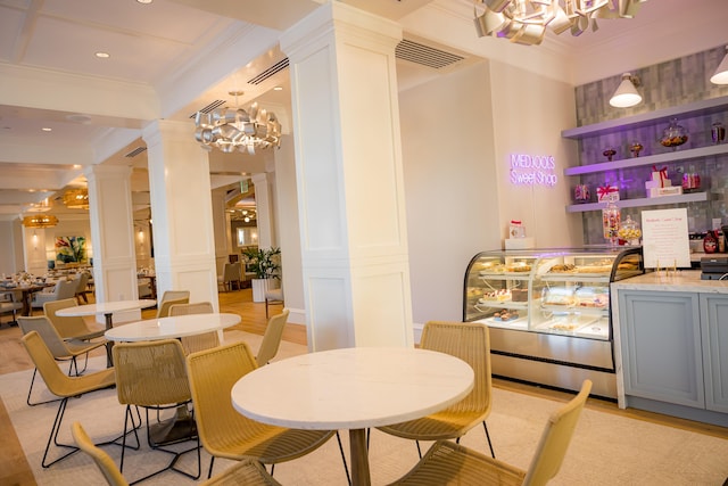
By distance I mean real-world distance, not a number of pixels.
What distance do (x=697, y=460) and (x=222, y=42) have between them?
515cm

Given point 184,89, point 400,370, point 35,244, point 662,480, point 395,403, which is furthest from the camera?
point 35,244

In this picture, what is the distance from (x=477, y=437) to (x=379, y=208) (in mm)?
1783

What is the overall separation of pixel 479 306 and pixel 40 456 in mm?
3719

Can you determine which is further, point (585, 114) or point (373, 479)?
point (585, 114)

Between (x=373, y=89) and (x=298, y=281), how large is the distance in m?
4.98

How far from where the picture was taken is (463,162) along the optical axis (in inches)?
206

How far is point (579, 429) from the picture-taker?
124 inches

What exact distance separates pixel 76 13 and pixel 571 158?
5647 millimetres

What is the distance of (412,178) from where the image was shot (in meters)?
5.77

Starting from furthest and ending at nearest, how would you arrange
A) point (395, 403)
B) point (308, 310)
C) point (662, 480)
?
point (308, 310)
point (662, 480)
point (395, 403)

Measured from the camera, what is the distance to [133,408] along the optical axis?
427 centimetres

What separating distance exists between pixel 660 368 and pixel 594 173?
3.37 metres

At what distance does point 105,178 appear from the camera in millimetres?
9344

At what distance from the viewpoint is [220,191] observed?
1600 cm

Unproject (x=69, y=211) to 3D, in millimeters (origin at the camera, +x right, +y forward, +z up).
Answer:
(-11336, 18047, 1228)

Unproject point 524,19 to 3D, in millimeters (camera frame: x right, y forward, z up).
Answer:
(897, 2609, 1243)

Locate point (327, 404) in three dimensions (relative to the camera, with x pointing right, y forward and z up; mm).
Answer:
(-133, 1682, -580)

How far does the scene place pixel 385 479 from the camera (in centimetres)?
267

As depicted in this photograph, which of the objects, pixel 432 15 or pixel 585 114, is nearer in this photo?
pixel 432 15

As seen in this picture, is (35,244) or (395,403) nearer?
(395,403)

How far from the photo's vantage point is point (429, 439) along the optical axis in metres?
2.12

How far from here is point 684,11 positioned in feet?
16.8
